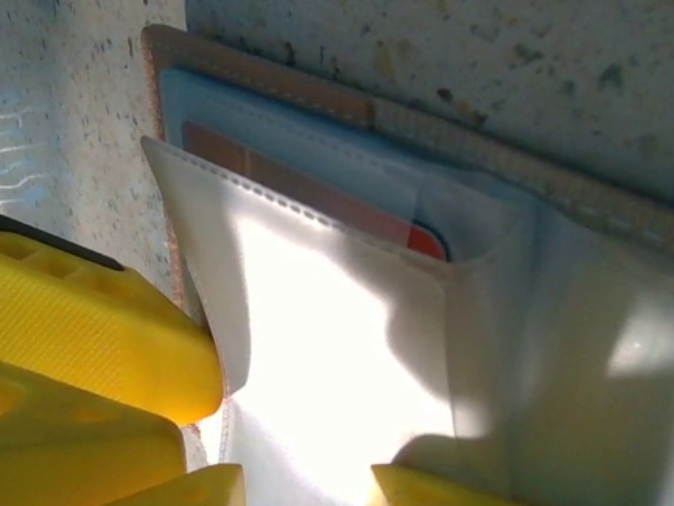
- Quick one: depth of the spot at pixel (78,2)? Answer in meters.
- Estimated at 0.147 meters.
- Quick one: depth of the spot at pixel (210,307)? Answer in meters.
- Estimated at 0.117 meters.
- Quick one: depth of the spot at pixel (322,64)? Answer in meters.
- Estimated at 0.086 meters.
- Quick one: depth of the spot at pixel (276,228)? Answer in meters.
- Estimated at 0.092 meters.
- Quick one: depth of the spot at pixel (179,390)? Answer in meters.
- Estimated at 0.118 meters.
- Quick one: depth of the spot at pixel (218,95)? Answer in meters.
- Estimated at 0.097 meters.
